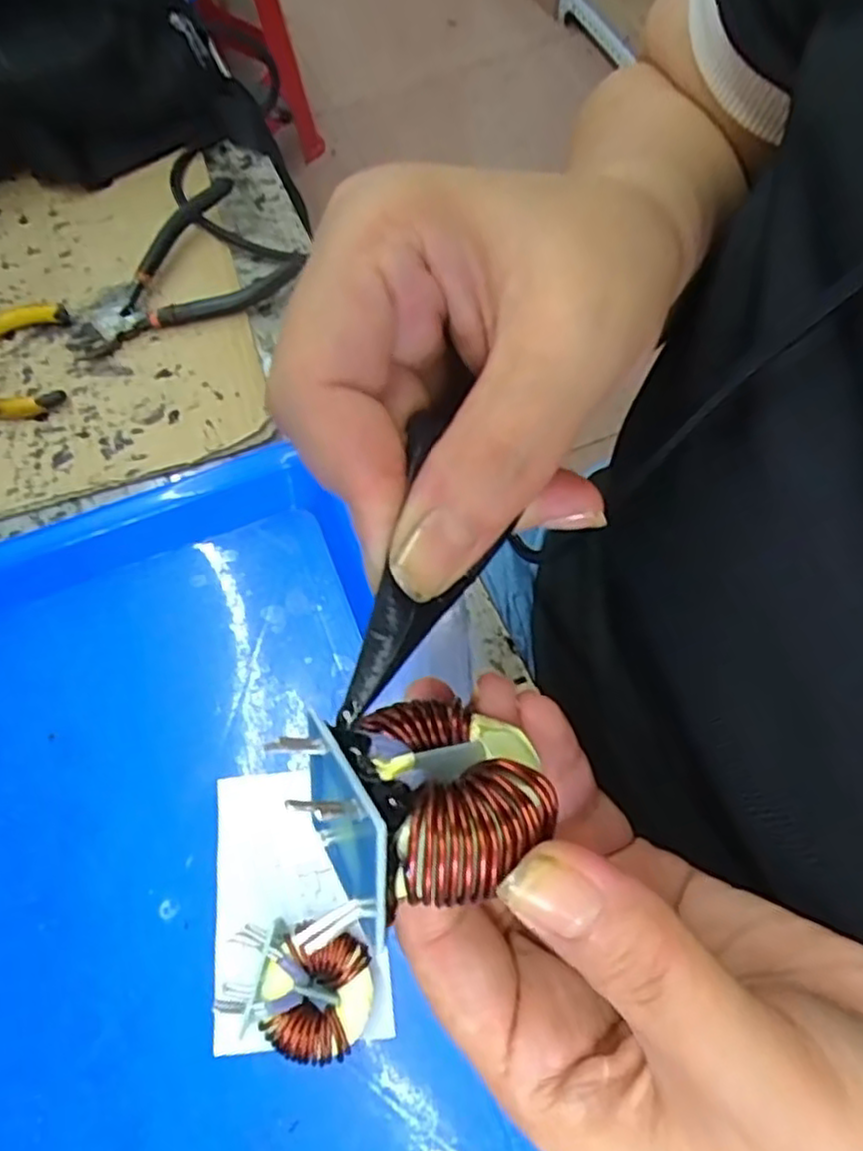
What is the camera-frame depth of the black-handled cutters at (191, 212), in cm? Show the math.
Edge pixels: (233, 184), (70, 347)
Real size parallel to the image plane: about 12.4 cm
Size in pixels = sqrt((233 - 70)^2 + (347 - 184)^2) = 231 px
Focal length: about 720 px
Depth = focal length * real size / size in pixels = 720 * 12.4 / 231 = 38.6 cm
